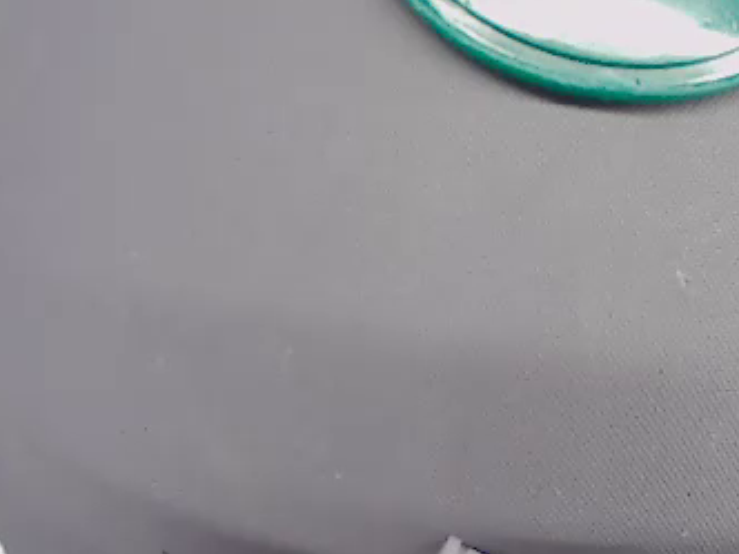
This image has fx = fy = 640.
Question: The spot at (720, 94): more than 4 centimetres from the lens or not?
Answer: Yep

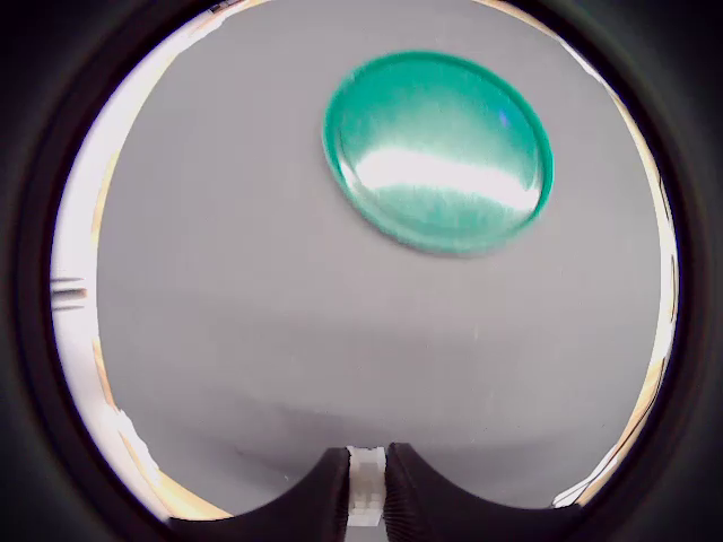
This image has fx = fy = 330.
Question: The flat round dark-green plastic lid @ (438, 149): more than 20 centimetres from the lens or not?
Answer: Nope

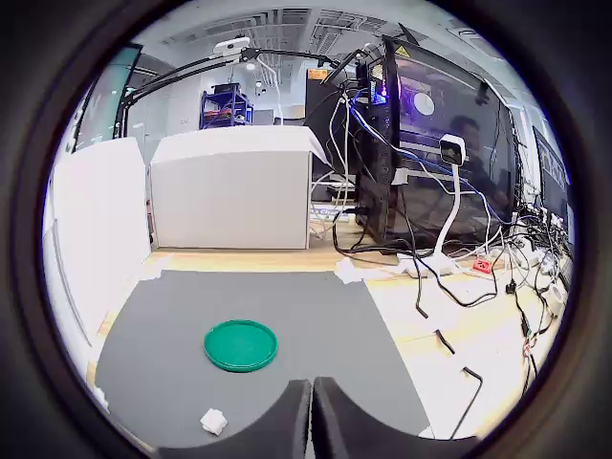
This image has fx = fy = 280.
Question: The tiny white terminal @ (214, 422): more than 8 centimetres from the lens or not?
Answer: Yep

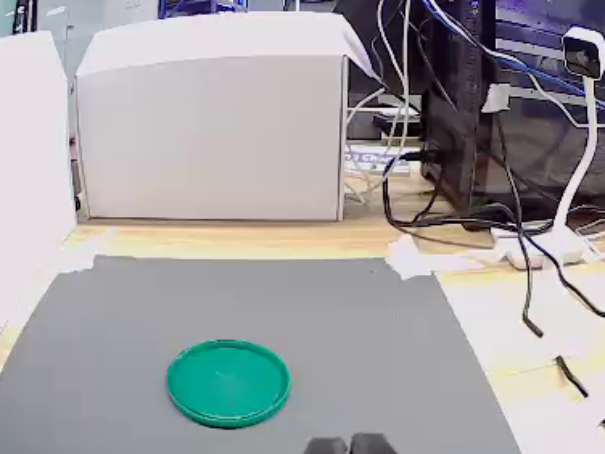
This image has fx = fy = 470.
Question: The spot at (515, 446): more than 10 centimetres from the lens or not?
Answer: Yep

